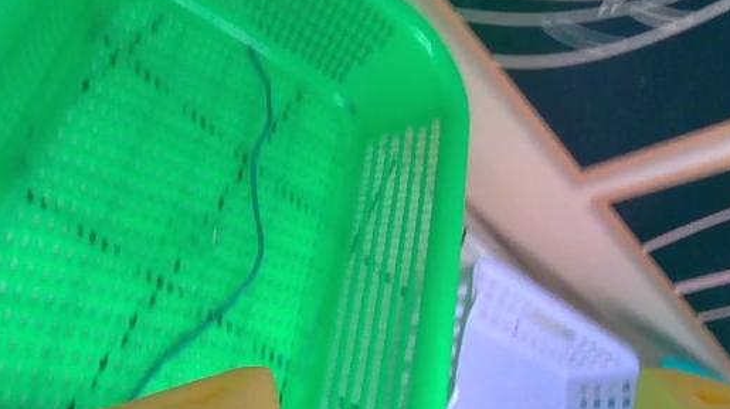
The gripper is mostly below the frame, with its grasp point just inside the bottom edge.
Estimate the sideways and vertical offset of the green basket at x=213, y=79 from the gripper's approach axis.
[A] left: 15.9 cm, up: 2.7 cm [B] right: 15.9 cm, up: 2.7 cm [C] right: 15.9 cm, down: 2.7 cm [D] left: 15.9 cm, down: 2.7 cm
[D] left: 15.9 cm, down: 2.7 cm
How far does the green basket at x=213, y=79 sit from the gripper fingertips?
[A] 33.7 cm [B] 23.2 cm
[A] 33.7 cm
